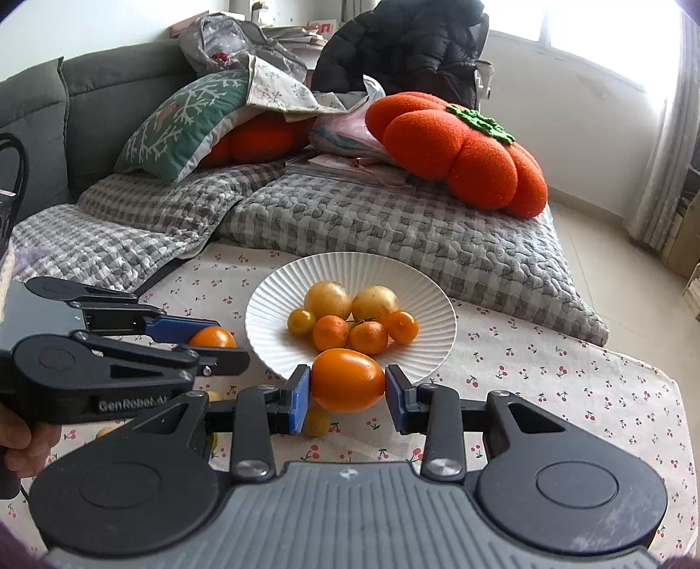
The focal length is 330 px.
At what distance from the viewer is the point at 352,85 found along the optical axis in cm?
100.2

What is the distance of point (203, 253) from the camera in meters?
0.477

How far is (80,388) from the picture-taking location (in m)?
0.087

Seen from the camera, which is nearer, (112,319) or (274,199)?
(112,319)

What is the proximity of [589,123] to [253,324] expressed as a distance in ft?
7.592

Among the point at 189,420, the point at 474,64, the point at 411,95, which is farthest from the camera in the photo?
the point at 474,64

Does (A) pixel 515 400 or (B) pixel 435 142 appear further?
(B) pixel 435 142

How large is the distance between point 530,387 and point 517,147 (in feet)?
1.433

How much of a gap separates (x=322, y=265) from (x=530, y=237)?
312mm

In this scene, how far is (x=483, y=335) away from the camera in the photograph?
0.356m

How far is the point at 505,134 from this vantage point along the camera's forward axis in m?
0.500

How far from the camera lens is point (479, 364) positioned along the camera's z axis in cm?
32.7

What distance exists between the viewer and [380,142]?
1.781ft

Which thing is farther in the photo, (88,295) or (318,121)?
(318,121)

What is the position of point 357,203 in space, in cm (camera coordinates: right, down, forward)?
(1.7, -13.8, 46.8)

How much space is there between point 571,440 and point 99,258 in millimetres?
511

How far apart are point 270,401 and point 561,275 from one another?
0.434 m

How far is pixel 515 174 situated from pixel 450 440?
490 millimetres

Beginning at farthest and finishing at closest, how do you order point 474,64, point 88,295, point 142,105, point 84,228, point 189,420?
point 474,64 > point 142,105 > point 84,228 > point 88,295 > point 189,420

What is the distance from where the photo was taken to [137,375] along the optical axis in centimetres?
11.9

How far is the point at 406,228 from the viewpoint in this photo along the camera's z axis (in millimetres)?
432

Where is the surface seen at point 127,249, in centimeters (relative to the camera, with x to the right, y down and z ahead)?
(-31.3, -7.0, 39.1)

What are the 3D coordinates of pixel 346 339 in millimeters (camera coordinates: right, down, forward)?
(0, 40, 312)
